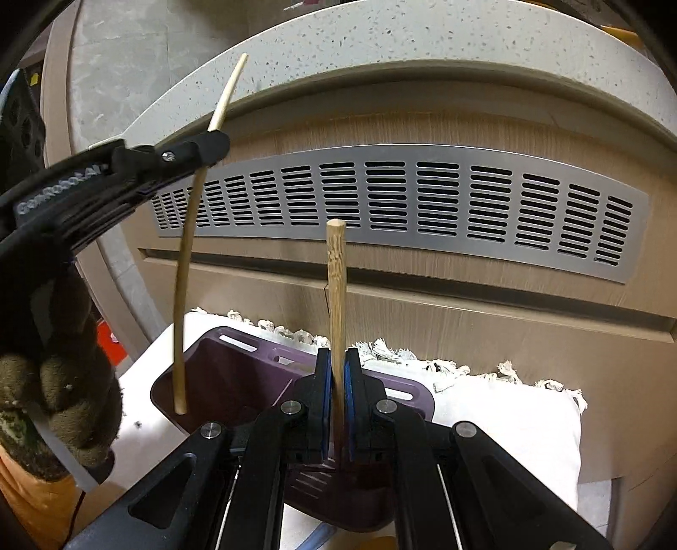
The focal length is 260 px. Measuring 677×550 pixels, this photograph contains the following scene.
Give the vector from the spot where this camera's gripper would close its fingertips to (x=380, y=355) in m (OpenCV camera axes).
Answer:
(0.046, 0.038, 0.146)

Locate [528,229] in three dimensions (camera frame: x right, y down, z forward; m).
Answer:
(0.136, -0.041, 0.145)

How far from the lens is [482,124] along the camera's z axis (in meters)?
0.12

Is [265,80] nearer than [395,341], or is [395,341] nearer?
[265,80]

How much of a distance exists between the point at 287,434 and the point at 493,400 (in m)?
0.23

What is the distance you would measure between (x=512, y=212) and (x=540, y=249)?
3.7 centimetres

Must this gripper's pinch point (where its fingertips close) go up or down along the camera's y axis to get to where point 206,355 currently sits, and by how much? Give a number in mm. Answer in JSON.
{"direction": "down", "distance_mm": 22}

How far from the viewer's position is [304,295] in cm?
28.3

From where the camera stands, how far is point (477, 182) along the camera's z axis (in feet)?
0.48

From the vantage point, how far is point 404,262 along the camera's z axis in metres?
0.21

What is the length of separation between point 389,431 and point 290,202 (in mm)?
198

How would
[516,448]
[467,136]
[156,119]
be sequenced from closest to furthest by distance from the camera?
1. [467,136]
2. [516,448]
3. [156,119]

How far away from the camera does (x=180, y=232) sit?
0.32m

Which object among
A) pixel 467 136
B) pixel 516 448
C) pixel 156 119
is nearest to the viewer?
pixel 467 136

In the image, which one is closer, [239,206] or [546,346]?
[546,346]

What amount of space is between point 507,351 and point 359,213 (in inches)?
7.48

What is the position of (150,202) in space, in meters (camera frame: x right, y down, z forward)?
(-0.291, -0.133, 0.315)

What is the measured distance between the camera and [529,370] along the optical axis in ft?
0.67

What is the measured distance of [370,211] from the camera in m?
0.19

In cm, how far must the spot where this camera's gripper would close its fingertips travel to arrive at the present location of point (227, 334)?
12.1

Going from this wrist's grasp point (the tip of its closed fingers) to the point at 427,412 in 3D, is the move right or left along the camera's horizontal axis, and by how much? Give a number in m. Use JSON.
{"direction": "right", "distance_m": 0.049}

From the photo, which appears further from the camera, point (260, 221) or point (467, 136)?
point (260, 221)

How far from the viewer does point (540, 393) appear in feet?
0.63

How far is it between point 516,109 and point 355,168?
126 millimetres

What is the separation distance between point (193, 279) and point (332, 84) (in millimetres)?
350

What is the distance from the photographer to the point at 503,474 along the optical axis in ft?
0.15

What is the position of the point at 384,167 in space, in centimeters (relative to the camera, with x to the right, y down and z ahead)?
(3.4, -8.5, 17.0)
